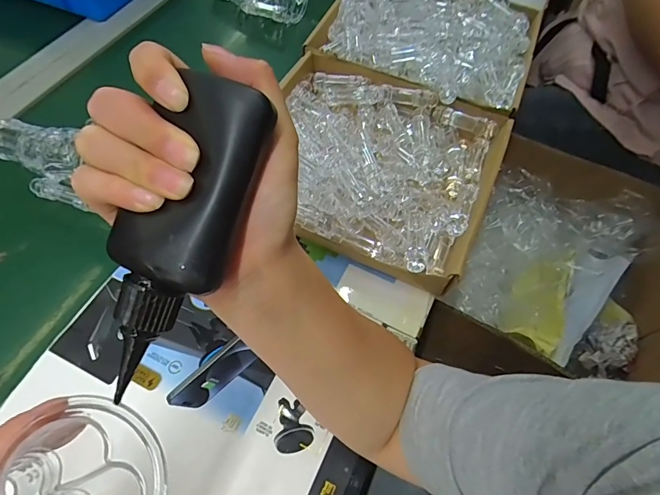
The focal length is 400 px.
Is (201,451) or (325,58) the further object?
(325,58)

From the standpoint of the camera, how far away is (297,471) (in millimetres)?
365

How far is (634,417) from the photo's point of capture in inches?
7.77

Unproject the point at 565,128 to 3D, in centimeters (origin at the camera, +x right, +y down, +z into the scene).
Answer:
(45.6, -23.2, 77.4)

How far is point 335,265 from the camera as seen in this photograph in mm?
472

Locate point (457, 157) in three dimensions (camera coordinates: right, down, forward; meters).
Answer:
(0.168, -0.120, 0.528)

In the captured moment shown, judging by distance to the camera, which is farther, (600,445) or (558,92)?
(558,92)

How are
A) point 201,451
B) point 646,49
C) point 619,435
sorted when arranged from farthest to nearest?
point 646,49
point 201,451
point 619,435

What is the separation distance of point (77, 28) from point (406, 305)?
29.50 inches

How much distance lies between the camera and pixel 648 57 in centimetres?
65.3

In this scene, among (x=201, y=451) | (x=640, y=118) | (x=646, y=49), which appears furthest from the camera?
(x=640, y=118)

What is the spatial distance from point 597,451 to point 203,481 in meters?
0.310

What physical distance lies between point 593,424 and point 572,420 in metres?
0.012

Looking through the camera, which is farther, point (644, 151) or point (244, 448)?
point (644, 151)

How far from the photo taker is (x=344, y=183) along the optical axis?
1.493 feet

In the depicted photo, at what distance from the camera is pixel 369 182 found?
18.57 inches

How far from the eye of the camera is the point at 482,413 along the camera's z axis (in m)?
0.263

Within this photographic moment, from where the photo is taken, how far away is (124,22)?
0.722 m

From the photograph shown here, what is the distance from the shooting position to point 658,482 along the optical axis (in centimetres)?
17.5

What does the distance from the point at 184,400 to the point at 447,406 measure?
0.253m

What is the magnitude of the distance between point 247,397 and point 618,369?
56.3 centimetres

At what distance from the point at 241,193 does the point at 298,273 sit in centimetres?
5.5

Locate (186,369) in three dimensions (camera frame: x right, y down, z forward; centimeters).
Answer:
(-14.6, 12.4, 40.4)
